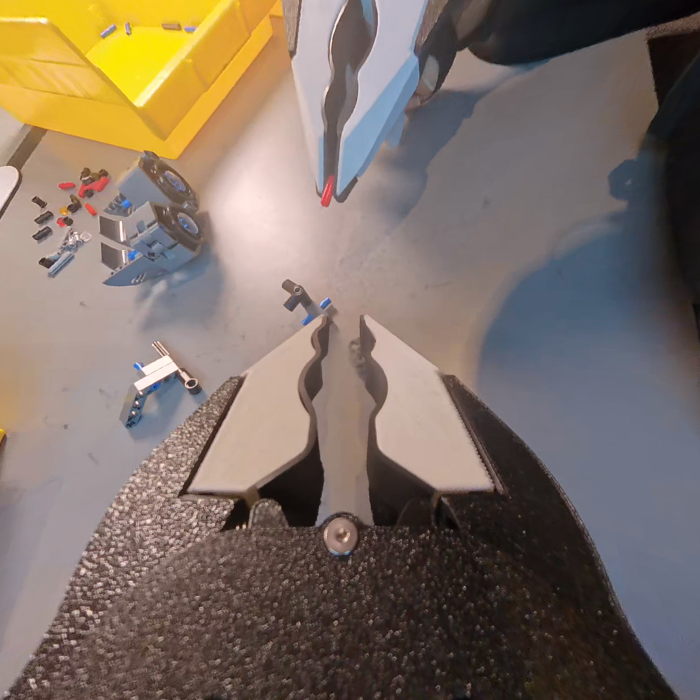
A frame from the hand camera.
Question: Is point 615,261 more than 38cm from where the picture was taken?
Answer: no

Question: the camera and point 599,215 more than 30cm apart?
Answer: no

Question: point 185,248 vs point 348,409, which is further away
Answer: point 185,248

